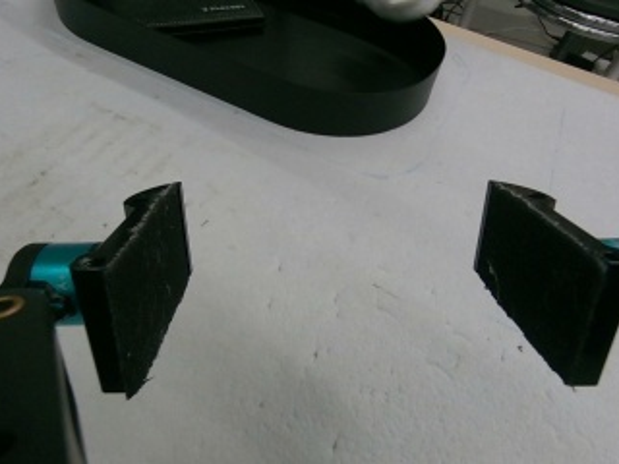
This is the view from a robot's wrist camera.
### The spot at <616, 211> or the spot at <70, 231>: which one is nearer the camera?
spot at <70, 231>

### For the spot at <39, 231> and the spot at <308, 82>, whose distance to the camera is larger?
spot at <308, 82>

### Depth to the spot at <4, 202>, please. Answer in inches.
7.5

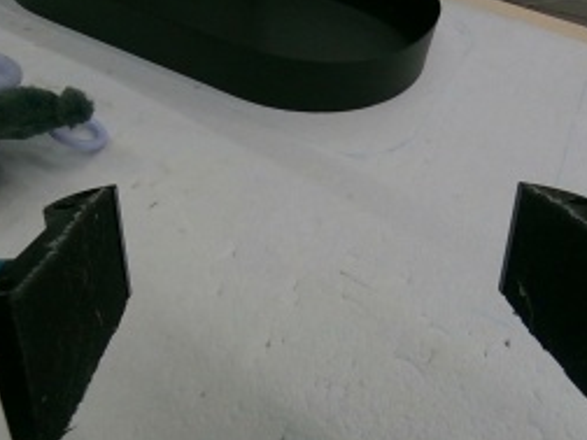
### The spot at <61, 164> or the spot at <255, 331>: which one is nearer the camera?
spot at <255, 331>

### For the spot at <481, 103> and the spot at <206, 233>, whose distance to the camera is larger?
spot at <481, 103>

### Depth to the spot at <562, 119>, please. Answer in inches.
11.2

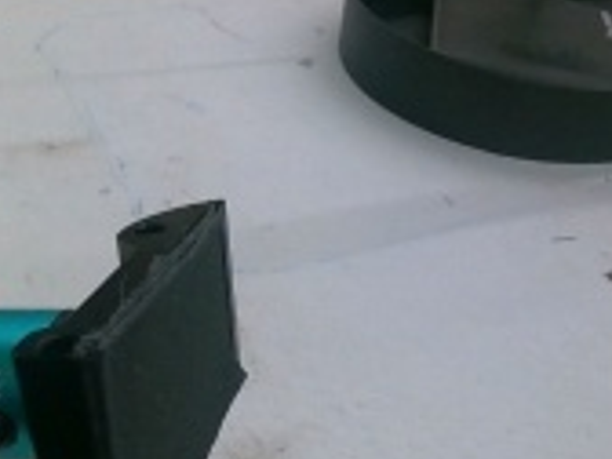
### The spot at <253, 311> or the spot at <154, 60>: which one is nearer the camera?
spot at <253, 311>

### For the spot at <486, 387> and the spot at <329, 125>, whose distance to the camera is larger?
spot at <329, 125>

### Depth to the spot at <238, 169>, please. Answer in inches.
10.2

